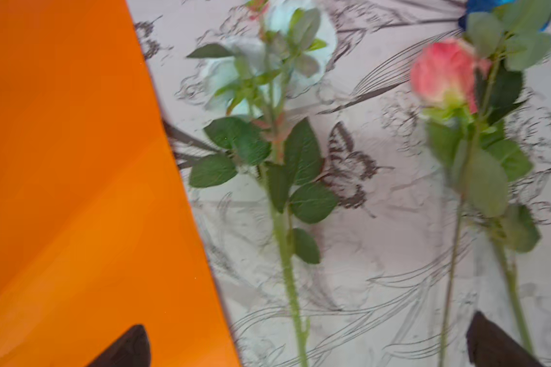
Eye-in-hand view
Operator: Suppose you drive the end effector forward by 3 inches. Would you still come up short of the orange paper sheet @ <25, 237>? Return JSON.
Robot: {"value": true}
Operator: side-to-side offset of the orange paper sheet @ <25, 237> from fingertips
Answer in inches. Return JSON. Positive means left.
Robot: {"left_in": 9}
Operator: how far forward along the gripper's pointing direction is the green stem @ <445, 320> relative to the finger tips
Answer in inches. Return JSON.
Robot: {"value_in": 4}
